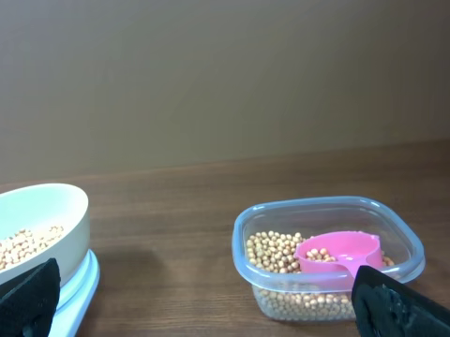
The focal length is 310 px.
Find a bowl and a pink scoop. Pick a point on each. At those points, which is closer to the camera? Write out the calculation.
Bowl: at (39, 206), depth: about 38.3 cm
Pink scoop: at (352, 246), depth: about 30.2 cm
Depths: 30.2 < 38.3
Answer: pink scoop
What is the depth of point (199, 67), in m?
0.55
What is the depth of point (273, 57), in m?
0.54
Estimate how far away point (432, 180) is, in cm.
47.5
